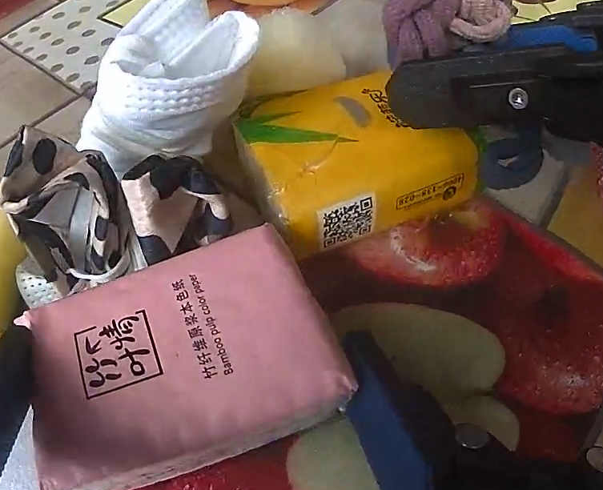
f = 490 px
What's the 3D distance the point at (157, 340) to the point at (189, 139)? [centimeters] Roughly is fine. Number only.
5
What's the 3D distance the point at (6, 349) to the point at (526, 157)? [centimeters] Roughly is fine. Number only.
14
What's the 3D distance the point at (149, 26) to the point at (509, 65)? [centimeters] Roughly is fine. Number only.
9
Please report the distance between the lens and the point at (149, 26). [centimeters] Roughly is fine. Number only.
10
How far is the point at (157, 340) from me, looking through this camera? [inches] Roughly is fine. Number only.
4
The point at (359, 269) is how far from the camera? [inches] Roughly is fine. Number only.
6
